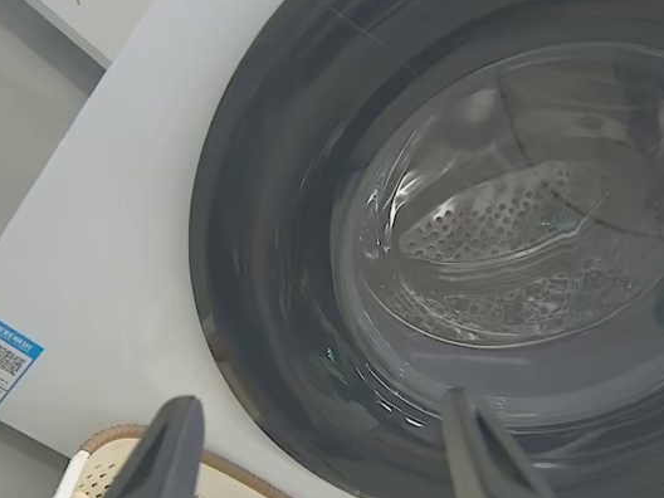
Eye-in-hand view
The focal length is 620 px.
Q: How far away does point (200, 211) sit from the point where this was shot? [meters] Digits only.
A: 0.398
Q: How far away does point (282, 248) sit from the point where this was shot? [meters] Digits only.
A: 0.429
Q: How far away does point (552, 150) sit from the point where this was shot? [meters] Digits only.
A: 0.455
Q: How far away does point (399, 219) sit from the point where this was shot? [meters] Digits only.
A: 0.479
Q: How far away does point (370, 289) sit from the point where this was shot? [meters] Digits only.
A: 0.499
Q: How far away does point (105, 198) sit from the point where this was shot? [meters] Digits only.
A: 0.420
